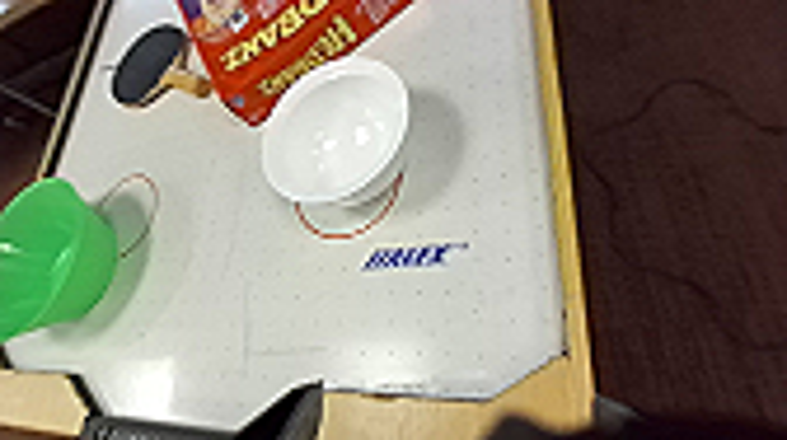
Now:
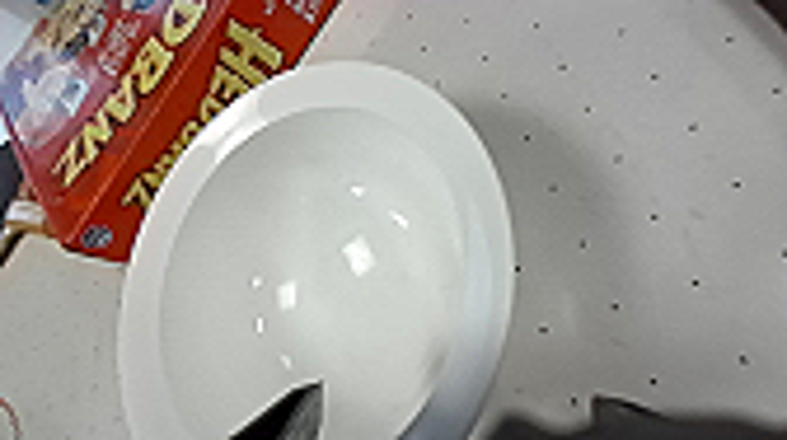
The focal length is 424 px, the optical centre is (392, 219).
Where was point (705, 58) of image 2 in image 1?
[517, 102]
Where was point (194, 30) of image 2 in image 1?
[318, 12]
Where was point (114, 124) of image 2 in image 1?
[262, 47]
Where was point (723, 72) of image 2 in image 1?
[519, 110]
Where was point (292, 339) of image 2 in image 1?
[324, 168]
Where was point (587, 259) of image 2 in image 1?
[447, 166]
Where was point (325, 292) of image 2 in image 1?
[343, 154]
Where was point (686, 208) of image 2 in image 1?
[485, 155]
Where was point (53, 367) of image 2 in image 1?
[184, 165]
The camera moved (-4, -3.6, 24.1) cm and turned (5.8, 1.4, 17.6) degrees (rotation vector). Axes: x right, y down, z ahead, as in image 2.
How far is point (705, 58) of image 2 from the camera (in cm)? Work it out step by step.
In image 1: (517, 102)
Lens distortion: small
With the camera's turn undone = (517, 102) rotated by (-5.8, -1.4, -17.6) degrees = (469, 118)
Disparity in x = 469 − 705 = -236 px
Pixels from centre = 469 − 392 = 77 px
Depth = (focal length × move right − pixels from centre × move ahead) / disparity = (424 × (-4) − 77 × 24.1) / (-236) = (-1696 − 1855.7) / (-236) = -3551.7 / (-236) = 15.0 cm
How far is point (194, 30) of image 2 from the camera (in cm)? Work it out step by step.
In image 1: (318, 12)
Lens distortion: small
With the camera's turn undone = (318, 12) rotated by (-5.8, -1.4, -17.6) degrees = (260, 93)
Disparity in x = 260 − 194 = 66 px
Pixels from centre = 260 − 392 = -132 px
Depth = (focal length × move right − pixels from centre × move ahead) / disparity = (424 × (-4) − (-132) × 24.1) / 66 = (-1696 − (-3181.2)) / 66 = 1485.2 / 66 = 22.5 cm
